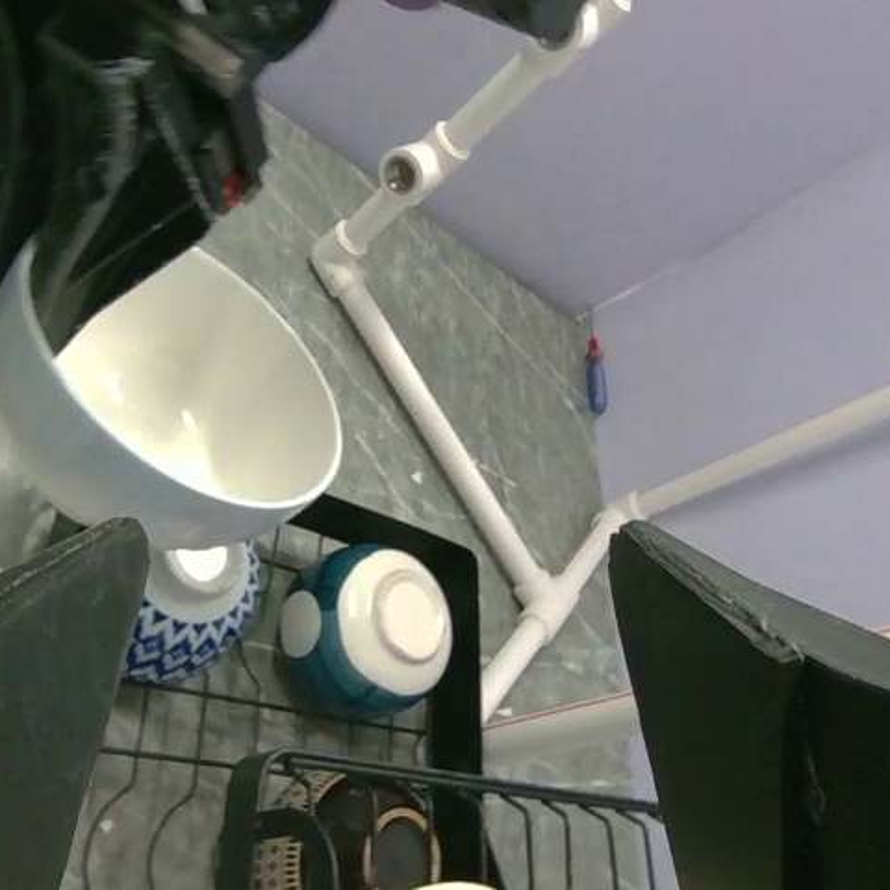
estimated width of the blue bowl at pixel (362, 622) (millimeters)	108
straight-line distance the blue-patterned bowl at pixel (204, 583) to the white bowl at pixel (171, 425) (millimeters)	152
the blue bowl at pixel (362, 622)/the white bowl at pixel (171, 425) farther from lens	blue bowl
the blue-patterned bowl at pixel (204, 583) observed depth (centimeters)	42.1
